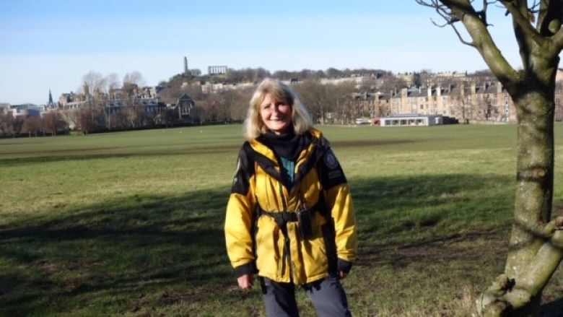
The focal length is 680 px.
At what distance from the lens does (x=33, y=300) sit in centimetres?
707

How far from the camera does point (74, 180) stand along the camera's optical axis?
2358 cm

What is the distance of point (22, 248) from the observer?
10.2 m

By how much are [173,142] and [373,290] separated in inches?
2298

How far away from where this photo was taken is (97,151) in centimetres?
5122

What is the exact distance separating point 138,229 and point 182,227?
79 cm

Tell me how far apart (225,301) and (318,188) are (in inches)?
111

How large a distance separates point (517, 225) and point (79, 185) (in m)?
18.4

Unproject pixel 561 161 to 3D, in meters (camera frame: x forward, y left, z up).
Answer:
(25.12, -10.29, -0.11)

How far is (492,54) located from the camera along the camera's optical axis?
4719 mm

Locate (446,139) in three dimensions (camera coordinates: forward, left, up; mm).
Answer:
(53969, -12997, 1536)

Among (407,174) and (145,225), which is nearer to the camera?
(145,225)

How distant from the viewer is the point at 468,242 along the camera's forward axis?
9500 millimetres

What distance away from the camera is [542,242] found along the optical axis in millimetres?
4574

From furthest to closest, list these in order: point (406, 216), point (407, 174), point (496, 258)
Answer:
point (407, 174)
point (406, 216)
point (496, 258)

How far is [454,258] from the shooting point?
8281mm

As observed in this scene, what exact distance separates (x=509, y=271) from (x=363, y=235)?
572 centimetres

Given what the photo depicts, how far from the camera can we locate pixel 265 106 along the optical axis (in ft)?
13.8

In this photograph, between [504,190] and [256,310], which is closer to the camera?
[256,310]

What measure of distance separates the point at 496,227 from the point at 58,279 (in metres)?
6.54

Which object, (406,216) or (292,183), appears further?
(406,216)

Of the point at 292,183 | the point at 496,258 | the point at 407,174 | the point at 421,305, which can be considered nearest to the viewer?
the point at 292,183

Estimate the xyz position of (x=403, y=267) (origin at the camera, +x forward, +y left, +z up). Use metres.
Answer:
(7.75, -1.38, -1.23)
